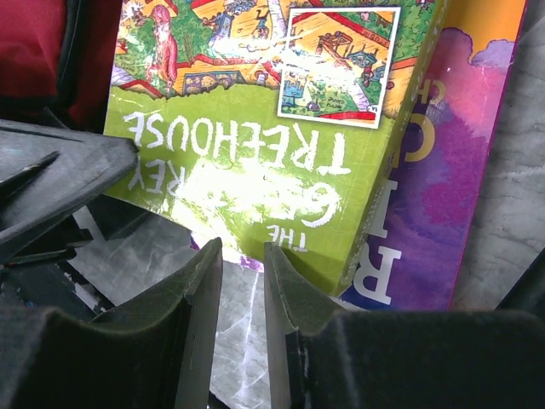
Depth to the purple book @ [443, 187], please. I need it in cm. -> 14.0
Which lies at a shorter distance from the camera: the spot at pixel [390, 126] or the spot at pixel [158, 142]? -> spot at pixel [390, 126]
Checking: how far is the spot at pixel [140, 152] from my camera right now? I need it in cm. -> 16.9
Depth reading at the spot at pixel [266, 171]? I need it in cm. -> 14.2
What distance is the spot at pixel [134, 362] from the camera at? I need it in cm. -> 4.8
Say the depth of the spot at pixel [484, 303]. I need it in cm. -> 14.9
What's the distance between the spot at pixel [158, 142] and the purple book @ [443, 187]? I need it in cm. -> 11.9
